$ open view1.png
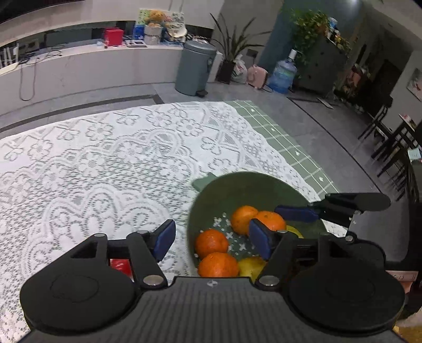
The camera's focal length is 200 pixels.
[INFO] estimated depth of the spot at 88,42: 40.4 inches
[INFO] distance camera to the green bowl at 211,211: 10.3 inches
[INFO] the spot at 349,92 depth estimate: 138.8 inches
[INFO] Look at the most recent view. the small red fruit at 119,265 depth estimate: 7.4 inches
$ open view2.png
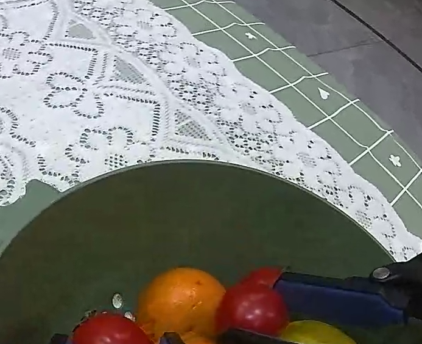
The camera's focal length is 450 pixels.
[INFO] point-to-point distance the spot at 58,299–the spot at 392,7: 109.8 inches
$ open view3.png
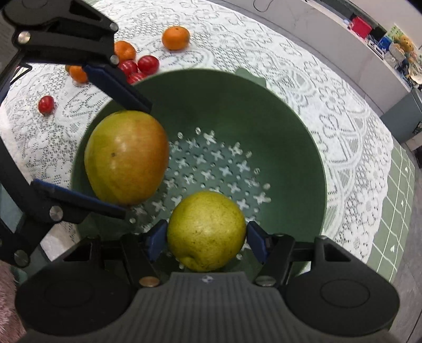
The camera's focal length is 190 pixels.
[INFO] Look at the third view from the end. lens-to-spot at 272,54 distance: 79.3 inches
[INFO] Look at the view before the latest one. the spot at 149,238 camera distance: 7.7 inches
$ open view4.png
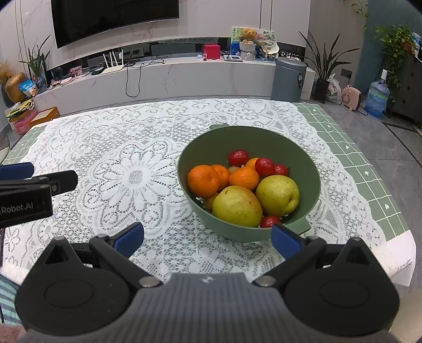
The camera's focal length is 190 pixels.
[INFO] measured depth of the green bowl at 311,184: 9.8 inches
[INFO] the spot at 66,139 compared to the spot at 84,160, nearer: the spot at 84,160
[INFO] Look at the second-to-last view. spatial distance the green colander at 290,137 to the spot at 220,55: 8.4 inches
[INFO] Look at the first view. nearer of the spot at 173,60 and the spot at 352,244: the spot at 352,244
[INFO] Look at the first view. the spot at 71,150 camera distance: 11.6 inches
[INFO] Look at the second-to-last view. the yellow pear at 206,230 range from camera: 4.6 inches
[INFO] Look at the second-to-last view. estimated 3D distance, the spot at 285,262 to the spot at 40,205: 4.1 inches
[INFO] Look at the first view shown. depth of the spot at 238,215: 10.6 inches
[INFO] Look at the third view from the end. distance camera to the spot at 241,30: 19.1 inches
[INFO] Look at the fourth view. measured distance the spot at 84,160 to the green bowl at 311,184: 18.0 inches
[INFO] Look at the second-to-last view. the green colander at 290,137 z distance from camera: 6.4 inches
